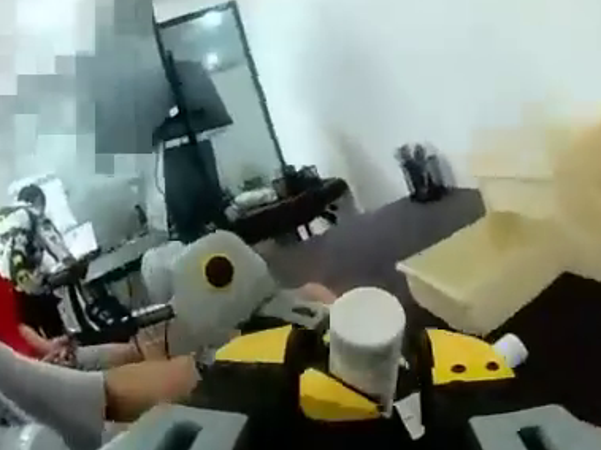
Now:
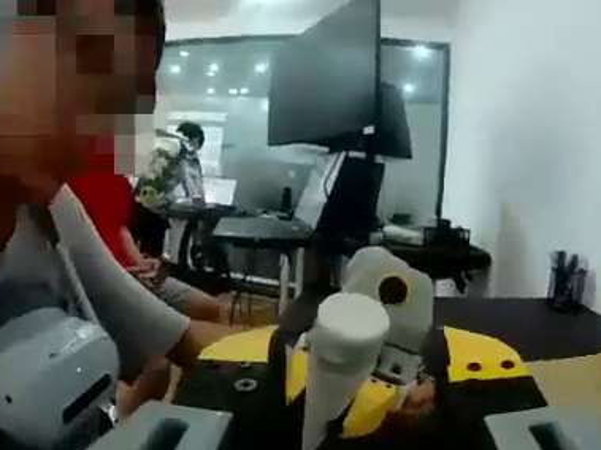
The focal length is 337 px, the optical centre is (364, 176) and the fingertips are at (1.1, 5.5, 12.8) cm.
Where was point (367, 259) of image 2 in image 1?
[192, 247]
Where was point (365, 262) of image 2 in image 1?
[188, 251]
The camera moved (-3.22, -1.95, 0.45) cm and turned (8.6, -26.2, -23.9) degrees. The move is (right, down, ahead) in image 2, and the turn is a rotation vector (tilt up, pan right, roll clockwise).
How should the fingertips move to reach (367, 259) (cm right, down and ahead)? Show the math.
In image 1: (192, 247)
Lens distortion: too large to triangulate
Depth by eye ≈ 25.8 cm
Right of the camera = (x - centre x) × depth / focal length = (367 - 364) × 25.8 / 337 = 0.2 cm
Down from the camera = (y - centre y) × depth / focal length = (259 - 176) × 25.8 / 337 = 6.4 cm
Offset = (right, down, depth) - fingertips = (0.2, 6.4, 25.8) - (1.1, 5.5, 12.8) = (-0.9, 0.9, 13.0) cm
Between the fingers? no
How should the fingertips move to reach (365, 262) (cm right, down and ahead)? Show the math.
In image 1: (188, 251)
Lens distortion: too large to triangulate
Depth by eye ≈ 25.5 cm
Right of the camera = (x - centre x) × depth / focal length = (365 - 364) × 25.5 / 337 = 0.1 cm
Down from the camera = (y - centre y) × depth / focal length = (262 - 176) × 25.5 / 337 = 6.5 cm
Offset = (right, down, depth) - fingertips = (0.1, 6.5, 25.5) - (1.1, 5.5, 12.8) = (-1.0, 1.0, 12.7) cm
Between the fingers? no
